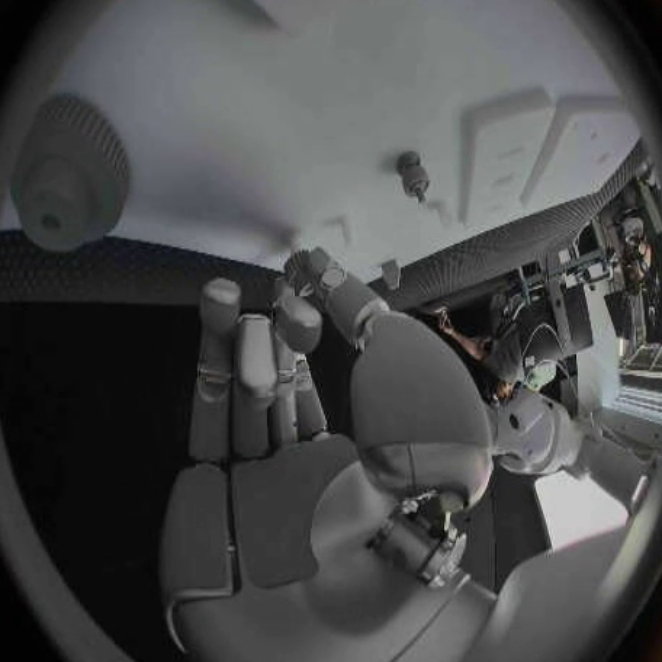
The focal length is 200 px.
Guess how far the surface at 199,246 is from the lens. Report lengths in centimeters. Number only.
10.8
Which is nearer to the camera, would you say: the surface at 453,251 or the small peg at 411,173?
small peg at 411,173
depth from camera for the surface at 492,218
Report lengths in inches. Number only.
6.0
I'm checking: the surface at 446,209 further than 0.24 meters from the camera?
No.
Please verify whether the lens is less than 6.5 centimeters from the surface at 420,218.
No.
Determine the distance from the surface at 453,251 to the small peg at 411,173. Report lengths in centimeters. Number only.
21.1
